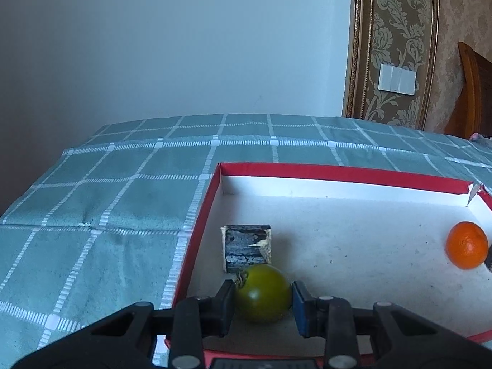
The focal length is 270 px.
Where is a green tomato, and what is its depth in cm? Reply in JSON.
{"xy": [263, 293], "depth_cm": 13.5}
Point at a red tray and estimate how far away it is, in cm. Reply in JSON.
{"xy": [344, 172], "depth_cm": 26.1}
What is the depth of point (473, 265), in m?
0.181
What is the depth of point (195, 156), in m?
0.358
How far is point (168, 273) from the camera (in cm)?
19.2
